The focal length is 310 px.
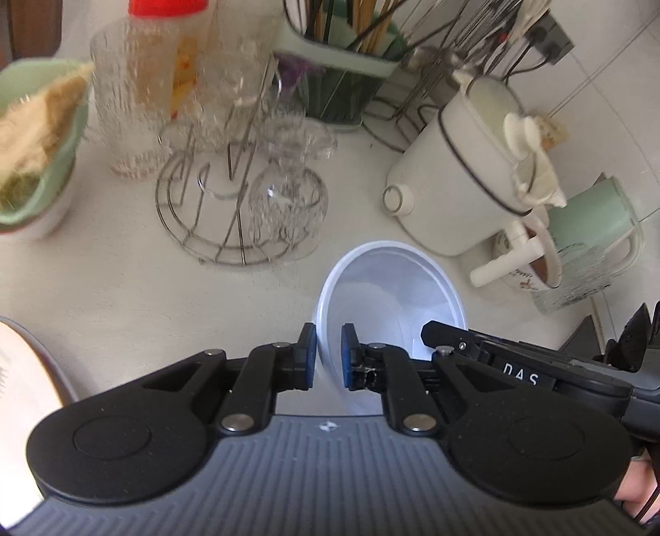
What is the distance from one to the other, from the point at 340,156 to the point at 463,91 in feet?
0.634

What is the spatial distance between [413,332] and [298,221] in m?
0.123

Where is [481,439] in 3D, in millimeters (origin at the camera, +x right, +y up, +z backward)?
(31, -37, -50)

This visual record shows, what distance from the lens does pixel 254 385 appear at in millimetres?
76

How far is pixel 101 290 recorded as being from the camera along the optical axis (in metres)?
0.221

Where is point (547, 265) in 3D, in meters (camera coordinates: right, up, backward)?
(0.394, -0.013, -0.460)

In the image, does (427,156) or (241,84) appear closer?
(241,84)

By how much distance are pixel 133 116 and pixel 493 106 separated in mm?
378

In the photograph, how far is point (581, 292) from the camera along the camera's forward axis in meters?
0.413

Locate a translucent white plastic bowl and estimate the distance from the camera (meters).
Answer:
(388, 297), 0.212 meters

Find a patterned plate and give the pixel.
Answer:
(25, 371)

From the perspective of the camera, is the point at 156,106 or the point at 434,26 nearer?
the point at 156,106

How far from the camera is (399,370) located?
8.7cm

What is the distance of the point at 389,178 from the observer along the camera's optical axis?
41.1 cm

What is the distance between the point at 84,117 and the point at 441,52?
0.419 meters

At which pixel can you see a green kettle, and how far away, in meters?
[594,223], 0.442 meters

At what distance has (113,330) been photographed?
213mm

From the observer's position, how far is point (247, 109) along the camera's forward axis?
23.0cm

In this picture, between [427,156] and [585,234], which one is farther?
[585,234]

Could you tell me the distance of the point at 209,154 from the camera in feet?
1.057
